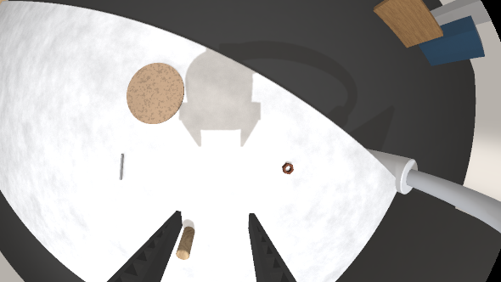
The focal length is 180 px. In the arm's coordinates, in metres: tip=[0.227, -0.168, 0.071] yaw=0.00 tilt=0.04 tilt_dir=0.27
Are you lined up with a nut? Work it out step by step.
Nut: pixel (284, 168)
Spot straight below the gripper: (218, 171)
Offset right in the image: about 0.104 m
Offset up in the image: about 0.006 m
Image right, in the arm's axes = (cos(yaw), sin(yaw)) = (cos(0.00), sin(0.00)) = (1.000, 0.000)
Image up, in the arm's axes = (-sin(yaw), cos(yaw)) = (0.000, 1.000)
Move = offset right * image right + offset up * image up = 0.104 * (1.000, 0.000) + 0.006 * (0.000, 1.000) = (0.104, 0.006) m
Goal = tip + move = (0.227, -0.168) + (0.104, 0.006) = (0.331, -0.162) m
Distance to move = sqrt(0.104^2 + 0.006^2) = 0.104 m
Lined up (within 0.02 m)? 0.104 >= 0.02, so no
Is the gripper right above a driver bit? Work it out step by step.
Driver bit: pixel (121, 166)
Spot straight below the gripper: (218, 171)
Offset right in the image: about -0.163 m
Offset up in the image: about 0.003 m
Image right, in the arm's axes = (cos(yaw), sin(yaw)) = (cos(0.00), sin(0.00)) = (1.000, 0.000)
Image up, in the arm's axes = (-sin(yaw), cos(yaw)) = (0.000, 1.000)
Move = offset right * image right + offset up * image up = -0.163 * (1.000, 0.000) + 0.003 * (0.000, 1.000) = (-0.163, 0.003) m
Goal = tip + move = (0.227, -0.168) + (-0.163, 0.003) = (0.064, -0.165) m
Distance to move = sqrt((-0.163)^2 + 0.003^2) = 0.163 m
Lined up (within 0.02 m)? 0.163 >= 0.02, so no
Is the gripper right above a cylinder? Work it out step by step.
Cylinder: pixel (185, 243)
Spot straight below the gripper: (218, 171)
Offset right in the image: about -0.048 m
Offset up in the image: about -0.101 m
Image right, in the arm's axes = (cos(yaw), sin(yaw)) = (cos(0.00), sin(0.00)) = (1.000, 0.000)
Image up, in the arm's axes = (-sin(yaw), cos(yaw)) = (0.000, 1.000)
Move = offset right * image right + offset up * image up = -0.048 * (1.000, 0.000) + (-0.101) * (0.000, 1.000) = (-0.048, -0.101) m
Goal = tip + move = (0.227, -0.168) + (-0.048, -0.101) = (0.179, -0.269) m
Distance to move = sqrt((-0.048)^2 + (-0.101)^2) = 0.112 m
Lined up (within 0.02 m)? 0.112 >= 0.02, so no
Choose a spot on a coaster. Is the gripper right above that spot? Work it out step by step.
Coaster: pixel (155, 93)
Spot straight below the gripper: (218, 171)
Offset right in the image: about -0.097 m
Offset up in the image: about 0.119 m
Image right, in the arm's axes = (cos(yaw), sin(yaw)) = (cos(0.00), sin(0.00)) = (1.000, 0.000)
Image up, in the arm's axes = (-sin(yaw), cos(yaw)) = (0.000, 1.000)
Move = offset right * image right + offset up * image up = -0.097 * (1.000, 0.000) + 0.119 * (0.000, 1.000) = (-0.097, 0.119) m
Goal = tip + move = (0.227, -0.168) + (-0.097, 0.119) = (0.130, -0.049) m
Distance to move = sqrt((-0.097)^2 + 0.119^2) = 0.154 m
Lined up (within 0.02 m)? 0.154 >= 0.02, so no
